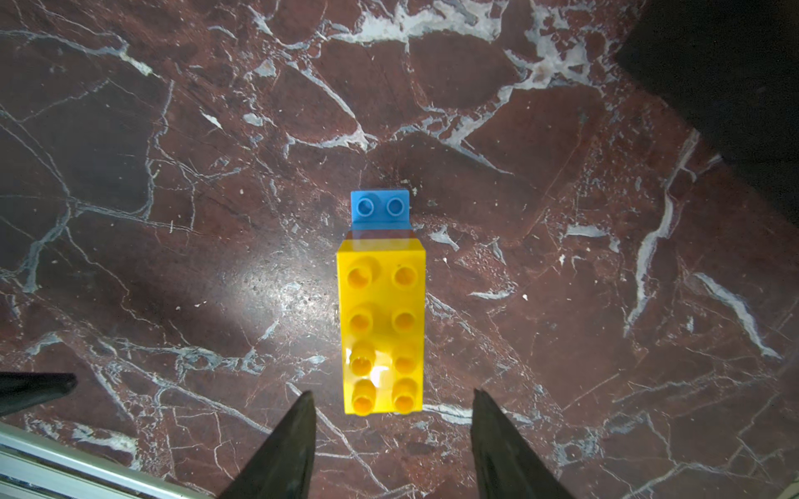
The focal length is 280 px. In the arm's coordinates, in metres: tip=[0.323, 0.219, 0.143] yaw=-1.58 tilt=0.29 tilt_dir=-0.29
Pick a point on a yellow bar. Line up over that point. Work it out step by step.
Yellow bar: pixel (383, 329)
Where the gripper would land: (392, 380)
Offset right in the image ≈ -0.003 m
Offset up in the image ≈ 0.020 m
Image right, in the arm's axes = (cos(yaw), sin(yaw)) = (cos(-1.58), sin(-1.58)) = (-0.009, -1.000)
Image up, in the arm's axes = (-sin(yaw), cos(yaw)) = (1.000, -0.009)
Move = offset right · image right + offset up · image up = -0.003 · (-0.009, -1.000) + 0.020 · (1.000, -0.009) = (0.020, 0.003) m
Goal = tip + move = (0.323, 0.219) + (0.020, 0.003) = (0.343, 0.222) m
Distance to move = √(0.020² + 0.003²) = 0.02022 m
Lined up to begin with (within 0.02 m)? 0.02022 ≥ 0.02, so no
